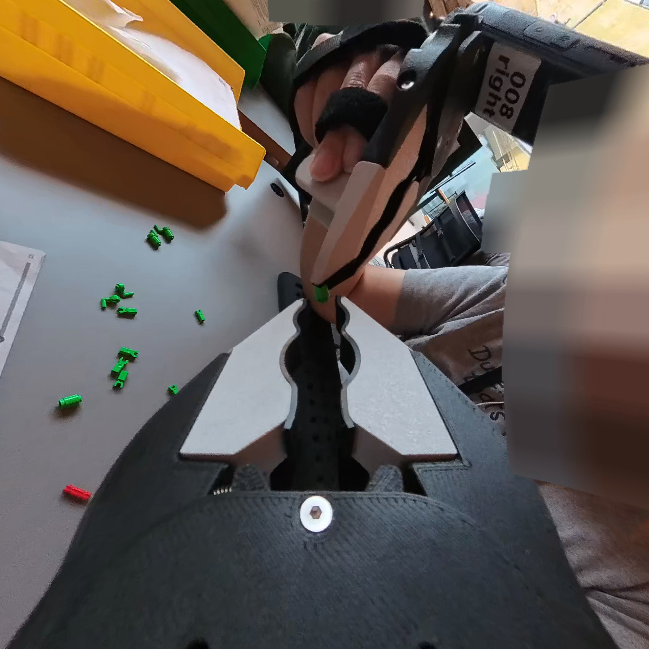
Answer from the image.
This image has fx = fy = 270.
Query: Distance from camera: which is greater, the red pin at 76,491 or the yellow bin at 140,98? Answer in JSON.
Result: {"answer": "yellow bin"}
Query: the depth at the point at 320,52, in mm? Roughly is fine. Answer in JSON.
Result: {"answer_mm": 157}
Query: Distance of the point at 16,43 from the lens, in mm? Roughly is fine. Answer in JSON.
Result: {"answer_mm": 249}
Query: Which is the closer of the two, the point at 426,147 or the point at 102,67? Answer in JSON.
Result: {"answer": "point at 426,147"}
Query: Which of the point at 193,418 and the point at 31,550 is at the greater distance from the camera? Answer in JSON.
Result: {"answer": "point at 31,550"}
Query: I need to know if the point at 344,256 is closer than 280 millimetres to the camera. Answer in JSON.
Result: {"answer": true}
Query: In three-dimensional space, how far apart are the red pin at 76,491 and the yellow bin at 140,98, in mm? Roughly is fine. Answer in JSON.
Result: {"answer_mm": 388}
